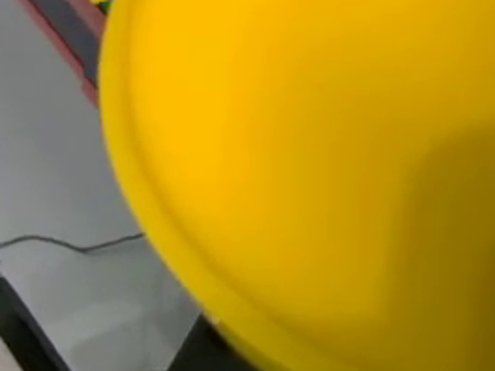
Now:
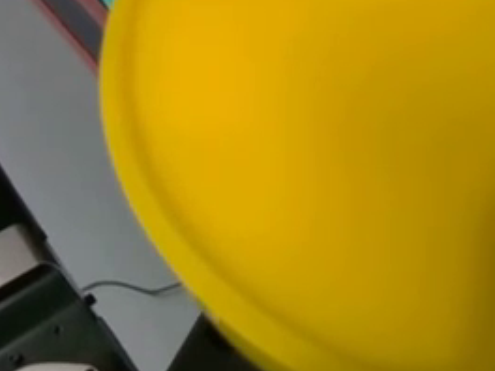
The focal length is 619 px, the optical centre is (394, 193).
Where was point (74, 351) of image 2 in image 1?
out of view
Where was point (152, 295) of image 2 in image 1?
[82, 252]
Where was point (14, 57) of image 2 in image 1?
out of view
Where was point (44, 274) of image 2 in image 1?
out of view
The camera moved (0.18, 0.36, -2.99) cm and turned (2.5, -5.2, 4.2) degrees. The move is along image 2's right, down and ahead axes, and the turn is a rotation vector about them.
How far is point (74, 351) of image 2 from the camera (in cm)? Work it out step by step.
In image 1: out of view, so can't triangulate
Depth ≈ 45.1 cm
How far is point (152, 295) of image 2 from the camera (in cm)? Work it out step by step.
In image 1: (82, 252)
Lens distortion: small
With the camera's turn undone = (82, 252) rotated by (-2.5, 5.2, -4.2) degrees = (154, 296)
Shift in x = 154 - 152 = 2 px, too small to triangulate
Depth ≈ 130.3 cm
